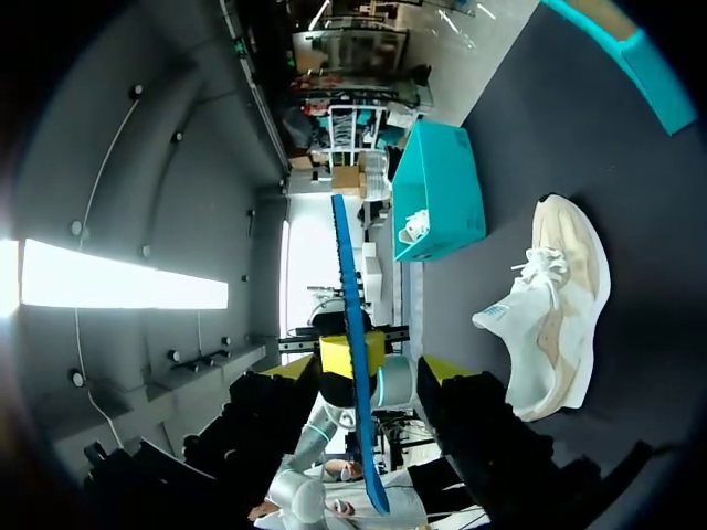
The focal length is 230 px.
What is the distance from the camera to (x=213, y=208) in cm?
318.6

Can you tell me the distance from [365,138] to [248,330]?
462.3 cm

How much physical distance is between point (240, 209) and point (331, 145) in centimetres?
230.5

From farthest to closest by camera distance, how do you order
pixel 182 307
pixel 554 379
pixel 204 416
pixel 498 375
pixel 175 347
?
pixel 204 416 > pixel 175 347 > pixel 182 307 > pixel 498 375 > pixel 554 379

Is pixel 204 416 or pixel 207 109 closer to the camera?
pixel 207 109

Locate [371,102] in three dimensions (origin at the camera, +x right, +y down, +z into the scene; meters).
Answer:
(0.041, -2.357, 2.595)

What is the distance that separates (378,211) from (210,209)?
2786 millimetres

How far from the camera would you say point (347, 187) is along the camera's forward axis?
8.783 feet

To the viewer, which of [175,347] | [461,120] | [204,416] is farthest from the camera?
[204,416]

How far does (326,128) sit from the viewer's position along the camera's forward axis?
3.160 metres

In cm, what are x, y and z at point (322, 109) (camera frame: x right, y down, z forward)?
(-65.1, -225.7, 261.2)

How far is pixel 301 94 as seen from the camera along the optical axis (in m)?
2.389

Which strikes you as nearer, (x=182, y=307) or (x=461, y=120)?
(x=182, y=307)

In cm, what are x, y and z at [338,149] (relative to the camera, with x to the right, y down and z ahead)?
(-53.8, -218.3, 371.1)

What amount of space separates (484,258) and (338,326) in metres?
0.376

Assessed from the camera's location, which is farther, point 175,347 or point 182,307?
point 175,347

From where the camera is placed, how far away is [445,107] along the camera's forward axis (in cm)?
208.0

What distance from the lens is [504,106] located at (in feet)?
1.033

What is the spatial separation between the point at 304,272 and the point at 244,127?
3220 millimetres

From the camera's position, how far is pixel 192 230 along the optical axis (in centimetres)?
267.3

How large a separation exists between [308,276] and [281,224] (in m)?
1.384

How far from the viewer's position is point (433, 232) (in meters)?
0.446

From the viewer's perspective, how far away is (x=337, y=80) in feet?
7.889
